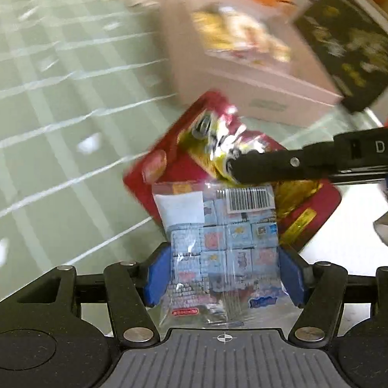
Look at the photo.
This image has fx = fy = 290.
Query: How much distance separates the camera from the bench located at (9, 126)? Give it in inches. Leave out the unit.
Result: 7.4
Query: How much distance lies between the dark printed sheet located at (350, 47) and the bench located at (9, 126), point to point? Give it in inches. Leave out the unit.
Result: 21.4
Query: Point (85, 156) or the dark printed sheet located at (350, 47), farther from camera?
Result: dark printed sheet located at (350, 47)
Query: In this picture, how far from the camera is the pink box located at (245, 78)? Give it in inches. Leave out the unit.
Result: 10.2
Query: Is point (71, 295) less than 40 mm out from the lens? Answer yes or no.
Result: No
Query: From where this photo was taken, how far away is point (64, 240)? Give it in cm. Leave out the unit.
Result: 17.3
